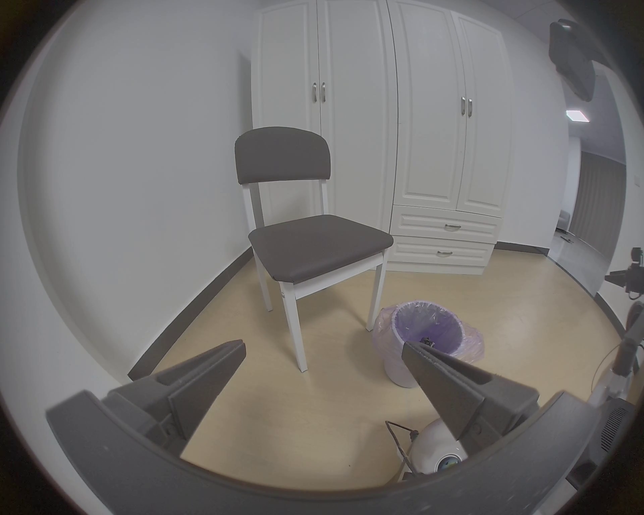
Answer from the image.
What's the difference between how far the point at (236,207) is and how far the point at (171,289) is from the camera? (Unit: inches)
Answer: 18.4 in
I'd like the distance from the camera to the point at (362,398). (Unit: inches)
Answer: 18.2 in
Please tell me the depth of the point at (384,191) as seen from the camera. (Unit: inches)
Answer: 34.9 in
depth of the point at (318,212)
(Unit: inches)
Answer: 39.5 in
Estimate the camera's range to the point at (183,332). (Unit: inches)
Answer: 26.5 in
how about the point at (272,364), is it farther than 31 in from the camera
Yes or no?
Answer: no
Now find how far the point at (183,332) is from the point at (272,364). (Unit: inches)
Answer: 19.9 in
